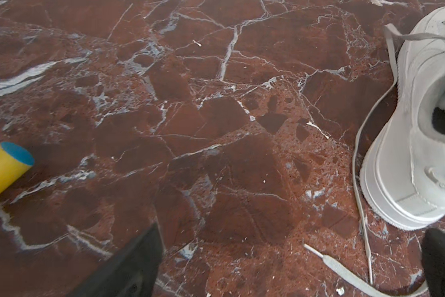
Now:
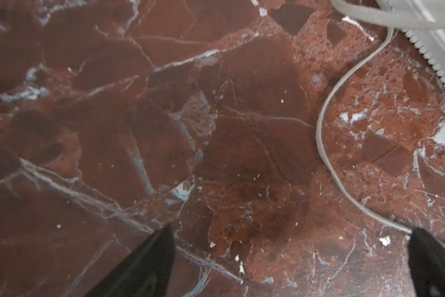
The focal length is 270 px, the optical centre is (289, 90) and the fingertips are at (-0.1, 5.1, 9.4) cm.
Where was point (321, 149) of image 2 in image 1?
[292, 217]
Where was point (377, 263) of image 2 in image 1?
out of view
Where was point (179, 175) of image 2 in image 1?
[186, 238]
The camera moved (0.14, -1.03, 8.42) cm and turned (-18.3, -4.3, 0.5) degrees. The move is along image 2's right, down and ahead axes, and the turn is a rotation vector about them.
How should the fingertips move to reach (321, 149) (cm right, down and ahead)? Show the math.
Same point in image 1: (292, 217)
Lens distortion: small, but non-square pixels can throw off triangulation
Estimated depth ~ 17.2 cm
Right of the camera ~ 2.0 cm
Down from the camera ~ 3.5 cm
Offset = (right, down, depth) - fingertips = (2.0, 3.5, 17.2) - (-0.1, 5.1, 9.4) = (2.1, -1.6, 7.8) cm
Would closing now pinch that exact spot? no
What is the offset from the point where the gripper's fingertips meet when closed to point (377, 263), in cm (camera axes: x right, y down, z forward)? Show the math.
Same point in image 1: out of view, so can't triangulate
Estimated depth ~ 15.9 cm
Right of the camera ~ 5.2 cm
Down from the camera ~ 9.5 cm
Offset = (right, down, depth) - fingertips = (5.2, 9.5, 15.9) - (-0.1, 5.1, 9.4) = (5.3, 4.4, 6.5) cm
Would closing now pinch that exact spot? no
